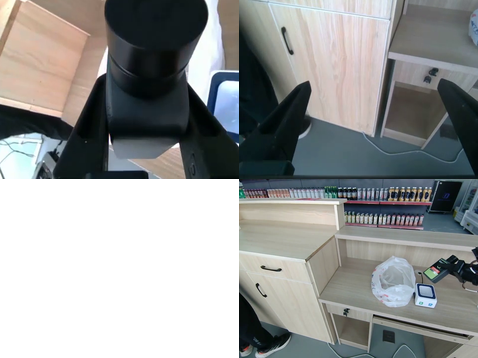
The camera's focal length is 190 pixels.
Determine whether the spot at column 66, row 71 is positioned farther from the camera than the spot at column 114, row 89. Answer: yep
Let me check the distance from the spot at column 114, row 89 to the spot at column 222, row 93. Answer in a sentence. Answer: The distance of the spot at column 114, row 89 from the spot at column 222, row 93 is about 8.4in.
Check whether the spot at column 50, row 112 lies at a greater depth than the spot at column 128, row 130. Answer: yep
